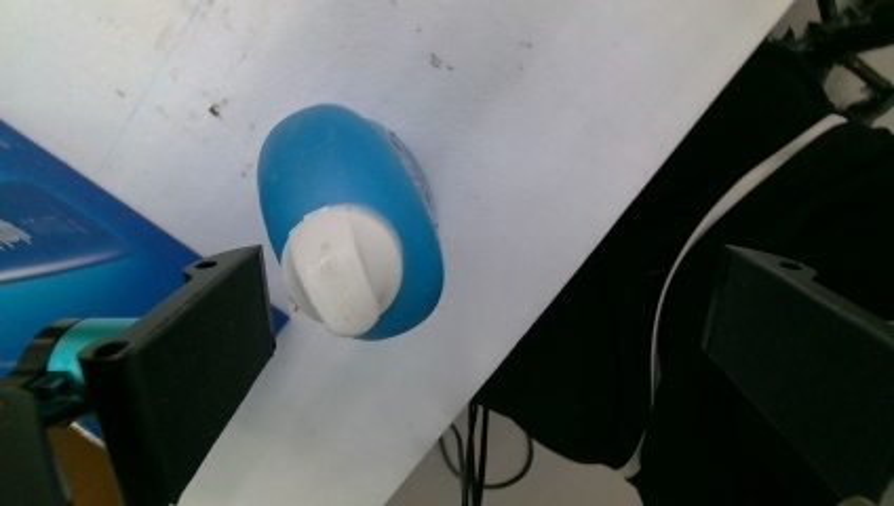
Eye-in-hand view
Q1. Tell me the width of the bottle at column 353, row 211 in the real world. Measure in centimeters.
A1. About 5.2 centimetres across.

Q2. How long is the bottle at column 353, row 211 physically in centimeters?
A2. About 8.0 centimetres, I think.

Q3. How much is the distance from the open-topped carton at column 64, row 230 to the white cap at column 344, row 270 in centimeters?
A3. About 20.8 centimetres, straight-line.

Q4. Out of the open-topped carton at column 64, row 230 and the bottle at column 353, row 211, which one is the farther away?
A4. It's the open-topped carton.

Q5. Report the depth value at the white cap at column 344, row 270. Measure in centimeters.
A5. It's roughly 11.4 centimetres from the lens.

